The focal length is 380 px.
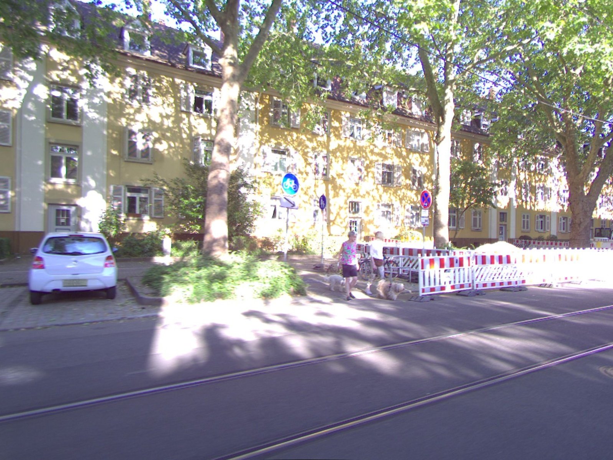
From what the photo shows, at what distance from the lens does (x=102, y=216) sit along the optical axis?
63.8ft

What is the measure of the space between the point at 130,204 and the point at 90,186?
5.11m

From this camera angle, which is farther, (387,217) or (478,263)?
(387,217)

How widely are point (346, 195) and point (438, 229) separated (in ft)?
40.5

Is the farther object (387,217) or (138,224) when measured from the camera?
(387,217)

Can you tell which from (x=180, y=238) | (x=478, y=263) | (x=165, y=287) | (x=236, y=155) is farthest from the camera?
(x=236, y=155)

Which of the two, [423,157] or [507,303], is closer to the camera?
[507,303]

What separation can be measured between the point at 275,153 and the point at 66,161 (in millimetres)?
12365

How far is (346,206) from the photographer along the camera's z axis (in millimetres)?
26748

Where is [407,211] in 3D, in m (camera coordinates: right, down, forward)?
(7.94, -1.42, 29.59)

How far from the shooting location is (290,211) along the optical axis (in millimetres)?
24374

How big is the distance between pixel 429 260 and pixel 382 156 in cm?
1988

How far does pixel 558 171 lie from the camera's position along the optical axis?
4110 centimetres

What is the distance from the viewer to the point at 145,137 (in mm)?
20472

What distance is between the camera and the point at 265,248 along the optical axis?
1994 cm

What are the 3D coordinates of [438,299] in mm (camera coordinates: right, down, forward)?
(3118, 1572, 8851)

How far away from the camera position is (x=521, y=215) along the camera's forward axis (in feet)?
124

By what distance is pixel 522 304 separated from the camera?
26.5ft

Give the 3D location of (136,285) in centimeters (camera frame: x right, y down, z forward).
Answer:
(-392, 122, 871)

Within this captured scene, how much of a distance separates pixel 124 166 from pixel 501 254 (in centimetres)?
1813

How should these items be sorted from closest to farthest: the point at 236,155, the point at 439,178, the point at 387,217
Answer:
the point at 439,178, the point at 236,155, the point at 387,217

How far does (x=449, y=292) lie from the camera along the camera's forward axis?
9850 mm

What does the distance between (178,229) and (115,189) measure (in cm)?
373
